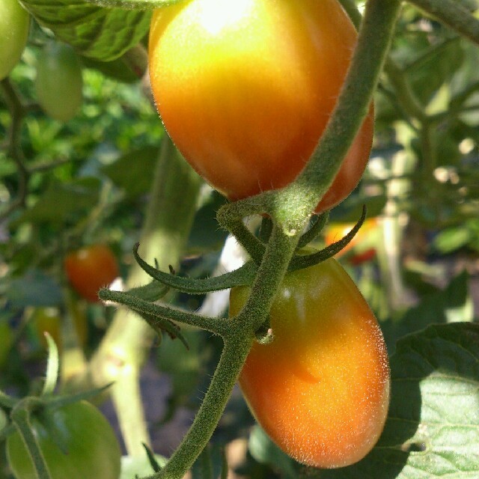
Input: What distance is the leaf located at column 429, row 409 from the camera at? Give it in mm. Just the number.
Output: 221
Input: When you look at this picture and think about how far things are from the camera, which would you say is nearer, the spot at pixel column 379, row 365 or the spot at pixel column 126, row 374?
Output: spot at pixel column 379, row 365
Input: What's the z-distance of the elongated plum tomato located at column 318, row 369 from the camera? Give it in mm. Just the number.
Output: 192
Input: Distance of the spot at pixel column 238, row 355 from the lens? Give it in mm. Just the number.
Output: 174
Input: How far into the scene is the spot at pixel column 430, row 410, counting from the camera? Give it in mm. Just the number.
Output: 221
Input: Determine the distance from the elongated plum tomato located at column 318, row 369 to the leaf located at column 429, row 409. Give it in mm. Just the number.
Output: 43
